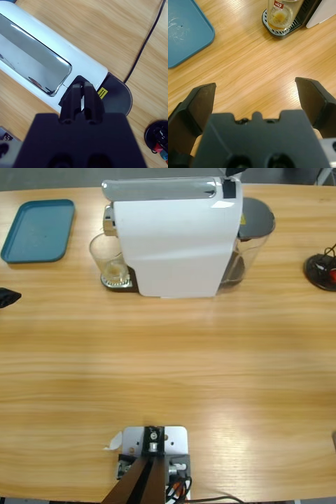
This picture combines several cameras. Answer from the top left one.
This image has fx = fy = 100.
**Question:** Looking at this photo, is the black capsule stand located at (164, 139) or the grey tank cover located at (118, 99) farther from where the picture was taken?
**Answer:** The black capsule stand

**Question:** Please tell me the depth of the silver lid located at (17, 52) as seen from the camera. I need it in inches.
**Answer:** ~5.2 in

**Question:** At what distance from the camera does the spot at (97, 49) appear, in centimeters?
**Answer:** ~34.3 cm

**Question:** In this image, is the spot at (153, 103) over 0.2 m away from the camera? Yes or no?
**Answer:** Yes

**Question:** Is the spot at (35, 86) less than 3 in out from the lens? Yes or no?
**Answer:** No

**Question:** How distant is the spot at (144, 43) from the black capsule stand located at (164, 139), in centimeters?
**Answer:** ~30.9 cm

